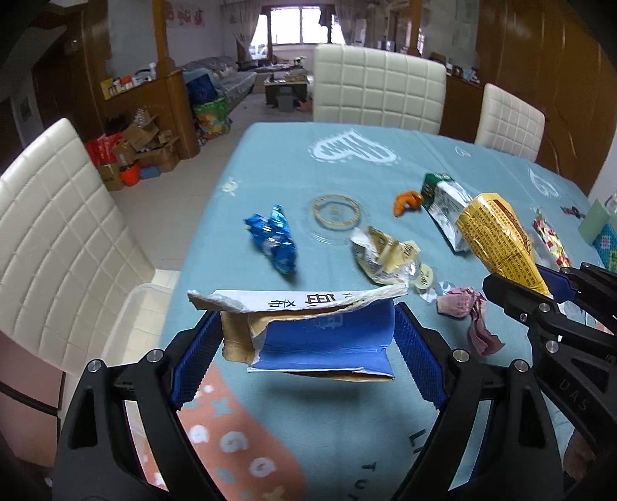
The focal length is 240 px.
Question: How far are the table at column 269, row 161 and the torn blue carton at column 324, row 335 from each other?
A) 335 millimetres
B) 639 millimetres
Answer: A) 335 millimetres

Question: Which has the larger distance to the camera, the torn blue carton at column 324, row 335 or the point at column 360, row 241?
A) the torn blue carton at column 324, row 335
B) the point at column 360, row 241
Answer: B) the point at column 360, row 241

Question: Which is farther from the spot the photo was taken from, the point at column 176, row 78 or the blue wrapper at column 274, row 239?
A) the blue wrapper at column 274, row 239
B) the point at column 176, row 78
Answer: B) the point at column 176, row 78

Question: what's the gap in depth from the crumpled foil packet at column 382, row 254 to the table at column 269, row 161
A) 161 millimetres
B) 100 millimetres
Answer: A) 161 millimetres

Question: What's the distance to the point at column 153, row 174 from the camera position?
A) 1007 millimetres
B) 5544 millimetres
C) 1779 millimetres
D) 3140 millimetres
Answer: C) 1779 millimetres

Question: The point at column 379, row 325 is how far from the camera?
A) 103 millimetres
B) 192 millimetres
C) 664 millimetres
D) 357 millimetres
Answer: A) 103 millimetres

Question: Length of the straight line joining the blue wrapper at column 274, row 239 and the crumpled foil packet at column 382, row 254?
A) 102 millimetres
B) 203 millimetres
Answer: A) 102 millimetres

